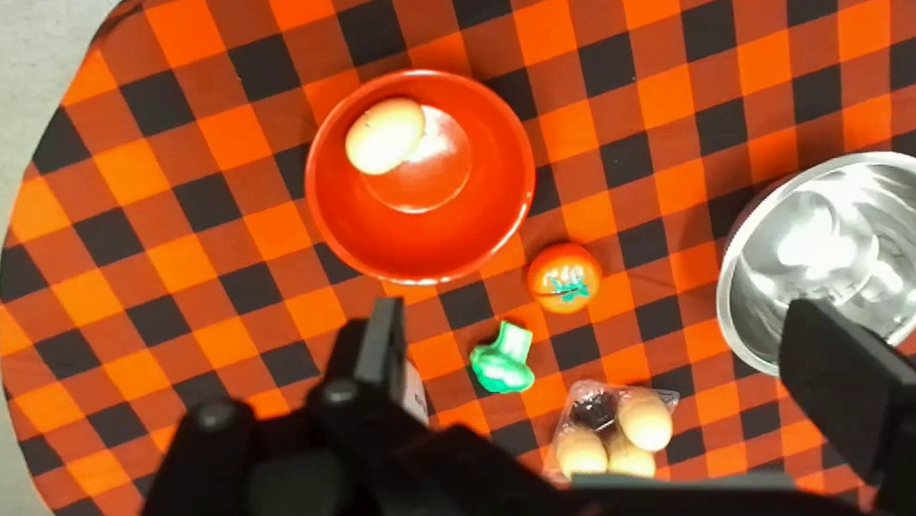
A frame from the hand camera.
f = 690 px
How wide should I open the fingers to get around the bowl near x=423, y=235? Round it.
Approx. 17 centimeters

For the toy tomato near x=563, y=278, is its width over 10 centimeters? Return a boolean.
False

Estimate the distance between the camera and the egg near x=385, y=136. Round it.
Approx. 49 centimeters

